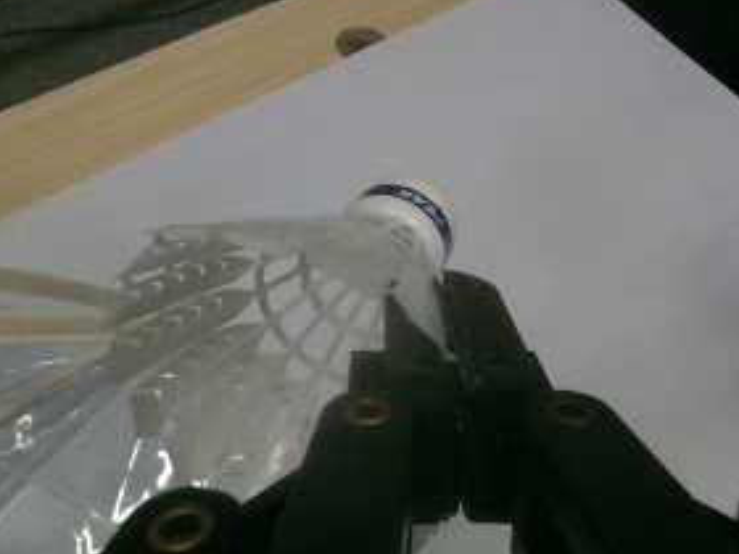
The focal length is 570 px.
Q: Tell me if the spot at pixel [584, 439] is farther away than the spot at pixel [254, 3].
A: no
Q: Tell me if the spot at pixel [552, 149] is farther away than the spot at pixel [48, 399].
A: yes
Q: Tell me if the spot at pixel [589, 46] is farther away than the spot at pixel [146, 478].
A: yes
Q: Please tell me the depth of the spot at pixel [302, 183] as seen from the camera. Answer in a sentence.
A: The depth is 41.2cm.
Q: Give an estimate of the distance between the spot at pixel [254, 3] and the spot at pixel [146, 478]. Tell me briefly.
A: Roughly 140.1cm in a straight line.
